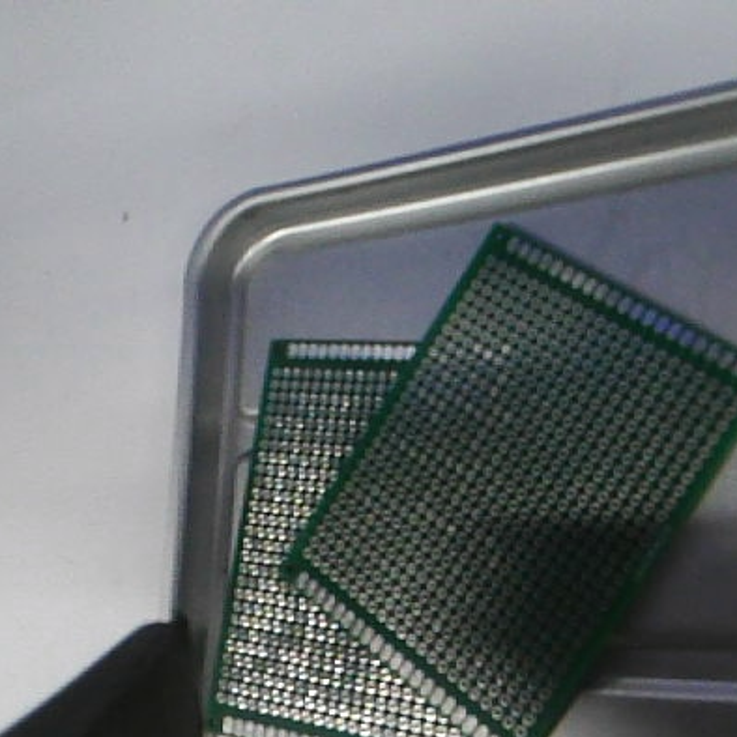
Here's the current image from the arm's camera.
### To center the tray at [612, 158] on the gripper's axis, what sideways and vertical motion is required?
Shift 2.5 cm right and 5.7 cm up.

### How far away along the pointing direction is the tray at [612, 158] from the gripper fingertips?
The tray at [612, 158] is 8.1 cm ahead.

